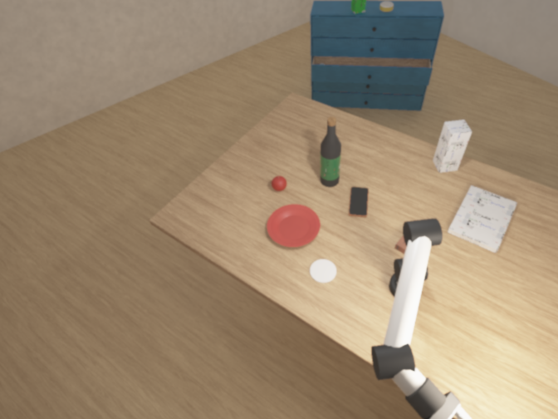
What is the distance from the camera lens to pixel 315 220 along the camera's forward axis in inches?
57.24

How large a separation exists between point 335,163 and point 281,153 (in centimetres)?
31.8

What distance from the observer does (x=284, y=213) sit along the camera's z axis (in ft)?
4.892

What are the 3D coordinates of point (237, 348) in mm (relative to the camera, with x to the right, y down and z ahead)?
(-204, 690, 2003)

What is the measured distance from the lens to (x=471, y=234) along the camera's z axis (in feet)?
4.480

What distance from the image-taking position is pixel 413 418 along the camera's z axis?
1751 millimetres

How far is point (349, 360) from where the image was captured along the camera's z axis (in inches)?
75.86

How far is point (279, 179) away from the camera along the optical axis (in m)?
1.539

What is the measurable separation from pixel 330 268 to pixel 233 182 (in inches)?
21.58

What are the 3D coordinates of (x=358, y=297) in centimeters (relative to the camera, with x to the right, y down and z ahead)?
(25.1, 27.6, 126.9)

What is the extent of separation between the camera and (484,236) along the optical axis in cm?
135.5

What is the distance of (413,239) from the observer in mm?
1017

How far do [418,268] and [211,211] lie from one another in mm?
831

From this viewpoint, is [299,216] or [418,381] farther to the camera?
[299,216]

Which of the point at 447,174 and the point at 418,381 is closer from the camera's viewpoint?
the point at 418,381

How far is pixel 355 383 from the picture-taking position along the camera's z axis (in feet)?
6.099

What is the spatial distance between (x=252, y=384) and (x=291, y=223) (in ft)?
2.934

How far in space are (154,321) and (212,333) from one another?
1.087 ft

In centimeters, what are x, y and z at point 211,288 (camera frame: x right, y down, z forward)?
(-37.3, 43.7, 222.5)

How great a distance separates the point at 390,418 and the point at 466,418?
1.024 meters
